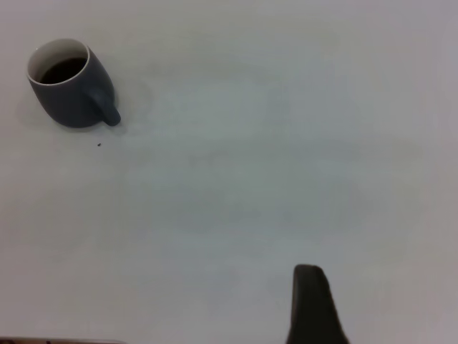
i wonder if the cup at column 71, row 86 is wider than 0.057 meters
Yes.
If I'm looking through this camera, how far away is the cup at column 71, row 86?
0.538 meters, roughly.
